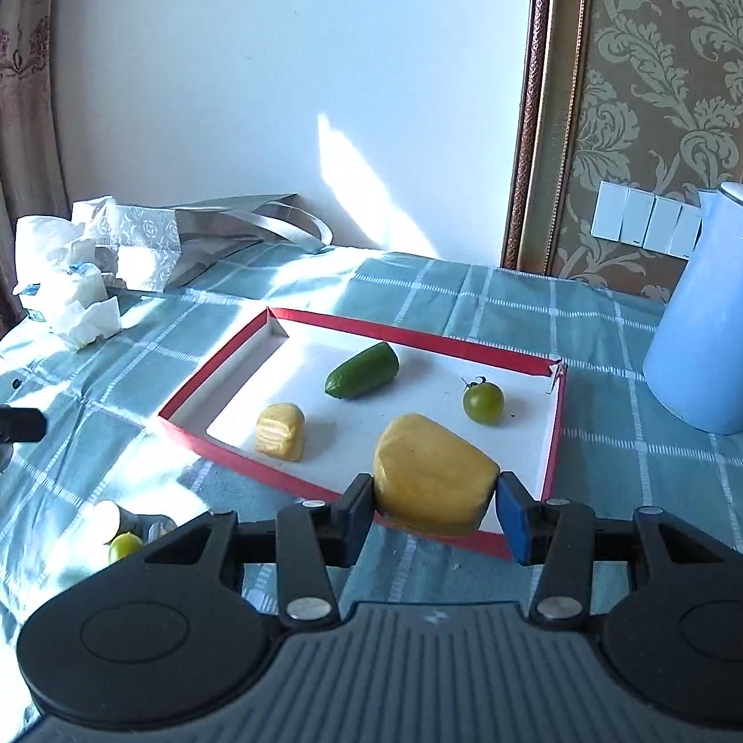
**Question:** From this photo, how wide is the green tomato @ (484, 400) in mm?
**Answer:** 35 mm

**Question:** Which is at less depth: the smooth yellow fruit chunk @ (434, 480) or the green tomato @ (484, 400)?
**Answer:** The smooth yellow fruit chunk

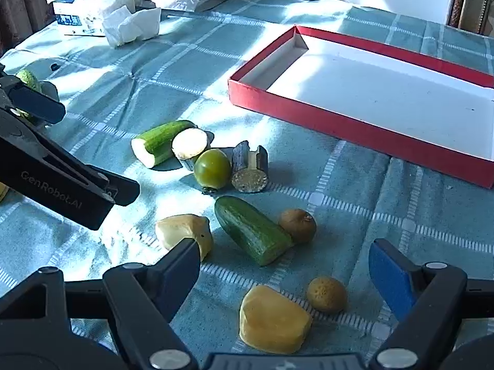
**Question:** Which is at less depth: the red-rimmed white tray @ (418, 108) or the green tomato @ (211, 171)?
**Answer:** The green tomato

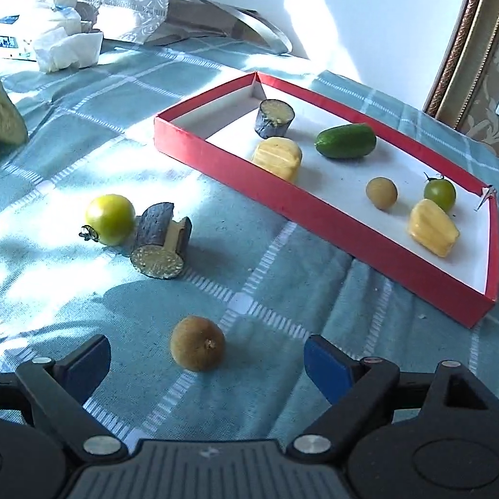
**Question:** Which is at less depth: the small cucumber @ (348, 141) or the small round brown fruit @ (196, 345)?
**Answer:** The small round brown fruit

